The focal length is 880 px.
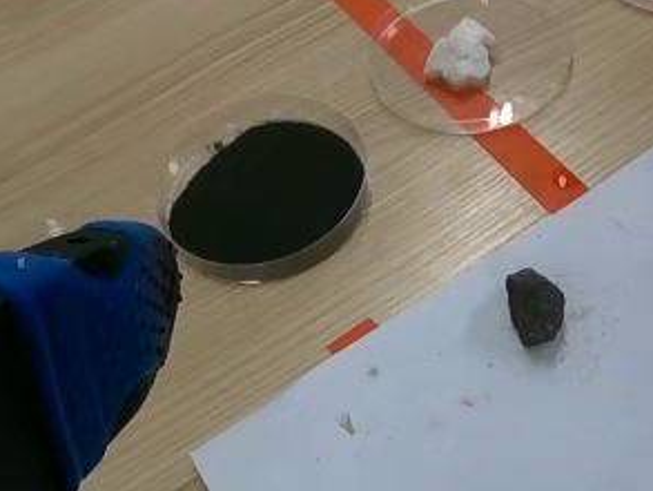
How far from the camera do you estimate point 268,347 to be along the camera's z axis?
0.333m

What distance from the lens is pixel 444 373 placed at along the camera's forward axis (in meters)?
0.312

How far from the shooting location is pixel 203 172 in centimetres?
38.7

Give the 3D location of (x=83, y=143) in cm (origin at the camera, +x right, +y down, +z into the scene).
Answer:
(-10.9, -4.6, 41.3)

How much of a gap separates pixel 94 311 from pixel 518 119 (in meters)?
0.301

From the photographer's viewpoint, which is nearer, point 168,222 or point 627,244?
point 627,244

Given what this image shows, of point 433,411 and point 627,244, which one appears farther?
point 627,244

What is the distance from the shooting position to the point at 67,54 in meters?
0.452

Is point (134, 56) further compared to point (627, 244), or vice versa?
point (134, 56)

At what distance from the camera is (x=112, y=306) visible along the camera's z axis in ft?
0.331

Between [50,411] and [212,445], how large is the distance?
225 millimetres

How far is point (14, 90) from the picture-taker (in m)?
0.443

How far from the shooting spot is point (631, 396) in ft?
0.959

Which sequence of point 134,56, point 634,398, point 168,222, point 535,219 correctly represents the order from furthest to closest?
point 134,56
point 168,222
point 535,219
point 634,398

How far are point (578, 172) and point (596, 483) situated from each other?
131 millimetres

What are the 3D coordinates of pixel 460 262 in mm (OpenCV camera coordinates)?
(52, 7, 338)

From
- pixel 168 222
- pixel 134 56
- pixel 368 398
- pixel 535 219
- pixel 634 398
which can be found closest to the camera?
pixel 634 398

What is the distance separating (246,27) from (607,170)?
0.193 m

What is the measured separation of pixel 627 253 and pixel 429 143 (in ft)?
0.323

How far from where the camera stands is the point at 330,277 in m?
0.346

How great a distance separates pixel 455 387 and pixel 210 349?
0.309ft

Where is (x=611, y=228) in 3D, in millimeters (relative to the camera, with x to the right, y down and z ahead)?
(111, -7, 332)

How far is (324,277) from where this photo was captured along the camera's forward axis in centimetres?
34.6
